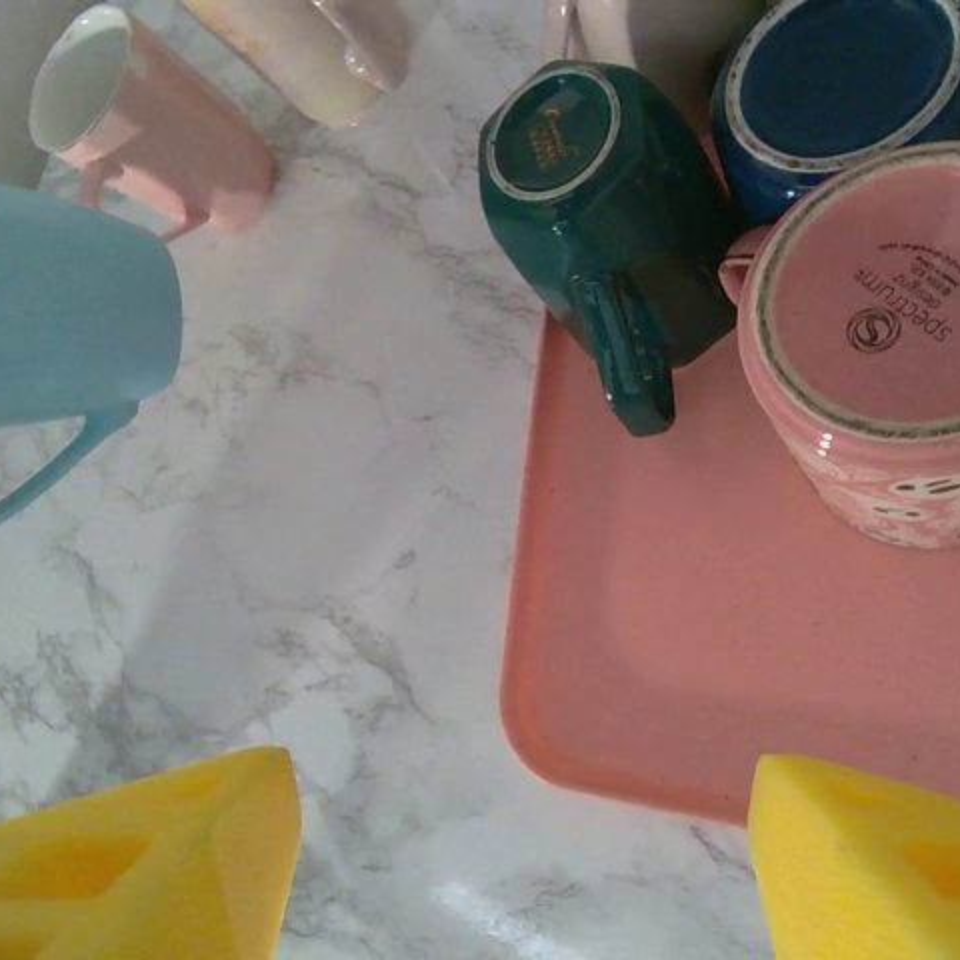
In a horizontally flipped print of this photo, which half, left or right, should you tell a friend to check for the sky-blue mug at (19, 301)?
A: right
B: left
A: right
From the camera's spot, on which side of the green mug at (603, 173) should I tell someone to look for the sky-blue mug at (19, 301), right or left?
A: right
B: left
B: left
